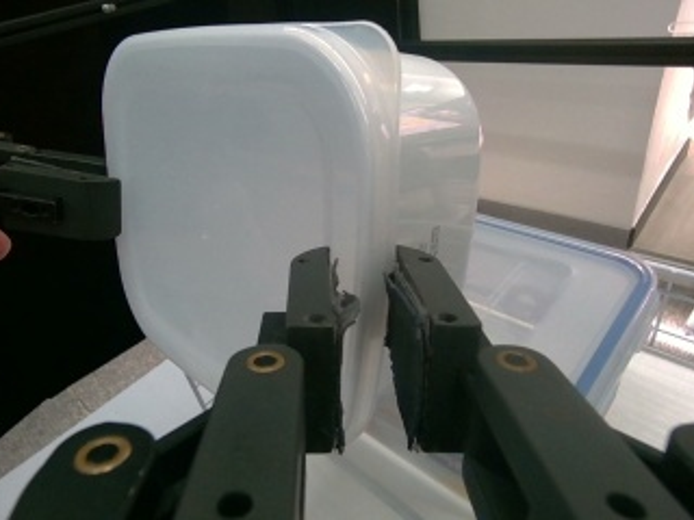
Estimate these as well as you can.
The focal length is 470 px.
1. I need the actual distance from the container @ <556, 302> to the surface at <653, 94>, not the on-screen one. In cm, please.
~142.2 centimetres
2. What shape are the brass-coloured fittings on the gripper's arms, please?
Round, like rings
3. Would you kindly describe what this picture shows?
A black gripper with worn finger pads is at the edge of a translucent white plastic tub, with another black gripper part touching the tub on the left and a clear, blue-edged container behind.
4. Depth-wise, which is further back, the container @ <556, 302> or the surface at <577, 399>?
The container @ <556, 302>
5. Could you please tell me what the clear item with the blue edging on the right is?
A plastic container
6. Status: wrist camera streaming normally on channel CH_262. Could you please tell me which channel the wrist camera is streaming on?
CH_262
